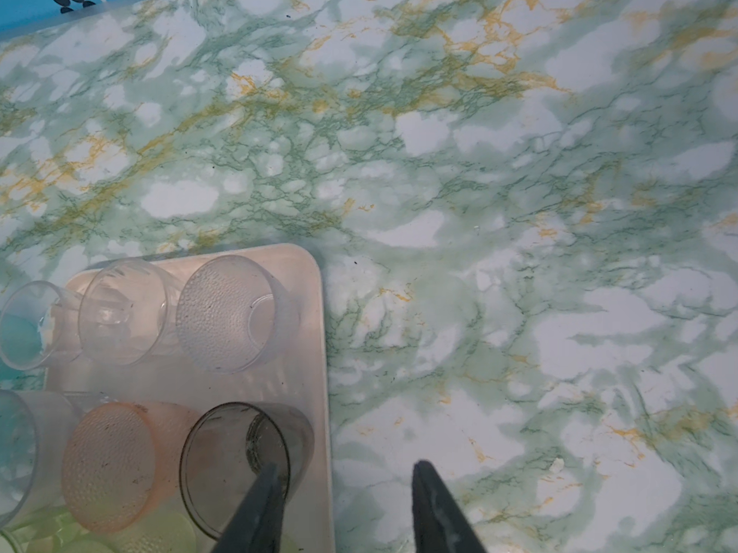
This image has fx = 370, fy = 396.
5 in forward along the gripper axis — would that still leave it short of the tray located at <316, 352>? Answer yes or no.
yes
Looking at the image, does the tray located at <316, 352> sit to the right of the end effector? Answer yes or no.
no
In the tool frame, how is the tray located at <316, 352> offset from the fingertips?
left: 0.8 in, down: 4.0 in, forward: 7.1 in
